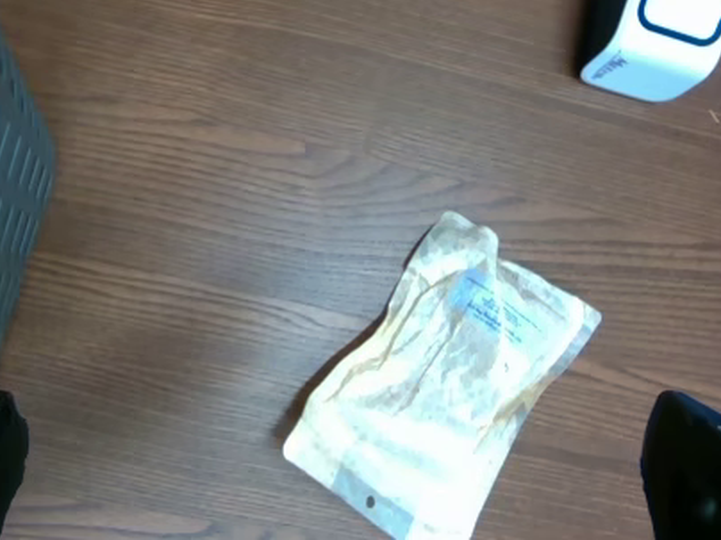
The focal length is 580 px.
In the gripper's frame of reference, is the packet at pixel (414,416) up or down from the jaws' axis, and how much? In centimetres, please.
down 23.5 centimetres
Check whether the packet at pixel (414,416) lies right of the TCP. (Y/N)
Y
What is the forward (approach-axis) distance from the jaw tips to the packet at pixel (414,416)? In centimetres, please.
23.9 centimetres
